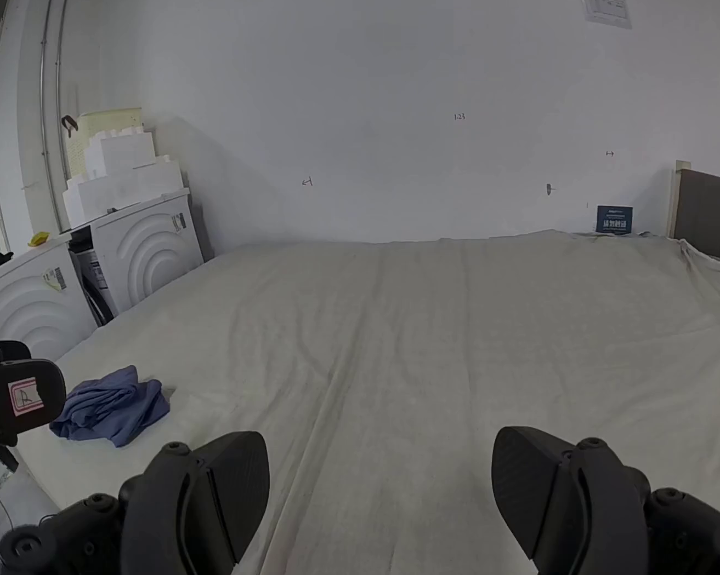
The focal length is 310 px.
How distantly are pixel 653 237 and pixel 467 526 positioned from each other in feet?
4.188

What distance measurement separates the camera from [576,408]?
0.344m

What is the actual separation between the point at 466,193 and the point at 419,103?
393mm

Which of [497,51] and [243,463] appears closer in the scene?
[243,463]

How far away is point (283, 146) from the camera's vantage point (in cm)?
124.7

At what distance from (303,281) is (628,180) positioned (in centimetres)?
130.7

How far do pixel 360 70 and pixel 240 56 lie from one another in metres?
0.586

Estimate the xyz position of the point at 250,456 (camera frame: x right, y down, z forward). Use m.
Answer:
(-0.040, 0.060, 0.097)

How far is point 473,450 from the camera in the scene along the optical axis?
0.332m

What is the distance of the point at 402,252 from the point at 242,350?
0.631m

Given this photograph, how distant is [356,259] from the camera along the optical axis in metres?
1.020

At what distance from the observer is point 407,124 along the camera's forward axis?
108.4cm

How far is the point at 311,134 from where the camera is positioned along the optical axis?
119.6cm

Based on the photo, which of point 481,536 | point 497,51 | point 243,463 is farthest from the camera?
point 497,51

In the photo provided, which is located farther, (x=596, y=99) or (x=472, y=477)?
(x=596, y=99)

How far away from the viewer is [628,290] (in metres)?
0.568

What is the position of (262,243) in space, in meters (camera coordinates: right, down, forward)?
(-0.457, -0.207, 1.417)

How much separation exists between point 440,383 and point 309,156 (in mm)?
1107

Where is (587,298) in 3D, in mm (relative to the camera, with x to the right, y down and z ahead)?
(512, 23, 581)

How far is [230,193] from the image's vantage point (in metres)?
1.413

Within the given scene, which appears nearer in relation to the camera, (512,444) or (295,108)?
(512,444)

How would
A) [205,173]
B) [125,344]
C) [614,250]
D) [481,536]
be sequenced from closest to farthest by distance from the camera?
1. [481,536]
2. [125,344]
3. [614,250]
4. [205,173]

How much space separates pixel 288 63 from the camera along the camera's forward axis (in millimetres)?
1080
